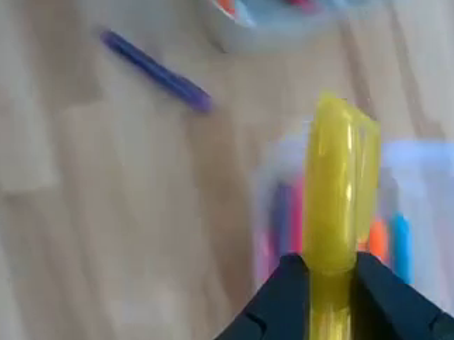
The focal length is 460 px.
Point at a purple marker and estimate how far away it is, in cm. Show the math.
Position in the image: (177, 86)
Opposite edges: (101, 34), (211, 107)
Size in pixels = sqrt((211 - 101)^2 + (107 - 34)^2) = 132 px
Actual size: about 8.8 cm
Depth = focal length * actual size / size in pixels = 460 * 8.8 / 132 = 30.7 cm
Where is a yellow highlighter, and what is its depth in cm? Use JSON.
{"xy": [343, 138], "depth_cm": 9.1}
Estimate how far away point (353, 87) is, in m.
0.354
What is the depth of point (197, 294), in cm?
32.6
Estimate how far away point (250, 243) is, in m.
0.335
